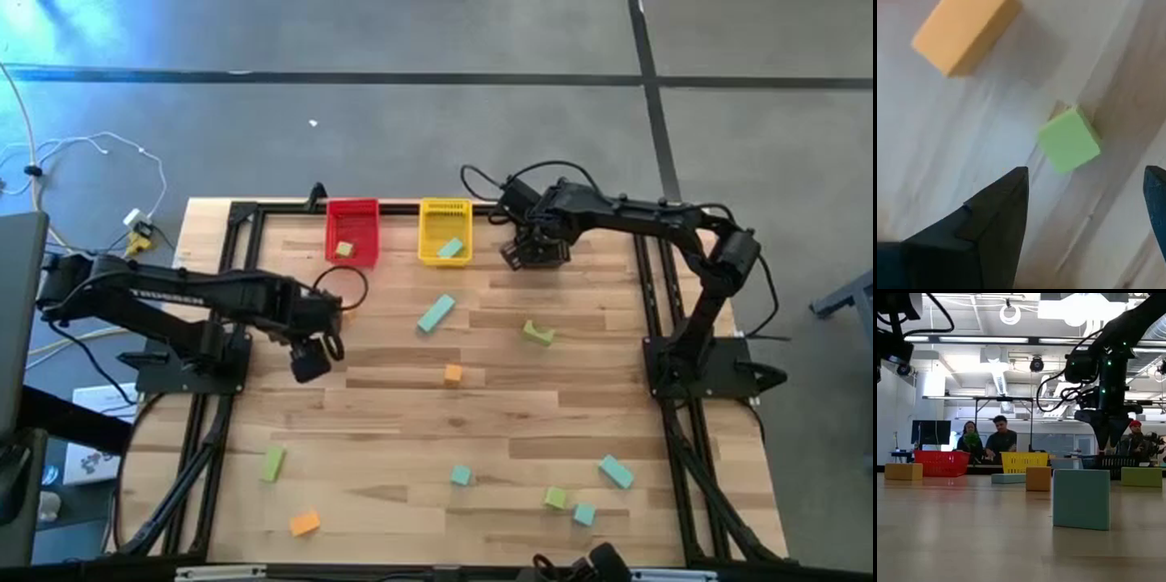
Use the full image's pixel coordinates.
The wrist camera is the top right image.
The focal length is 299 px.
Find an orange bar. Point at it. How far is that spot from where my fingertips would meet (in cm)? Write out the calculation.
Where the fingertips would meet: pixel (1090, 182), depth: about 11.0 cm
Orange bar: pixel (965, 17), depth: about 16.6 cm
Forward = object depth - fingertip depth = 16.6 - 11.0 = 5.6 cm
Right of the fingertips: about -6.5 cm
Down from the fingertips: about -8.2 cm
Distance = sqrt(forward^2 + right^2 + down^2) = sqrt(5.6^2 + (-6.5)^2 + (-8.2)^2) = 11.9 cm
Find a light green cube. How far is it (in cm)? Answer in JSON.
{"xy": [1068, 141], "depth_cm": 17.1}
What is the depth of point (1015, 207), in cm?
8.4
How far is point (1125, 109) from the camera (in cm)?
19.6
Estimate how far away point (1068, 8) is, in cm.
18.7
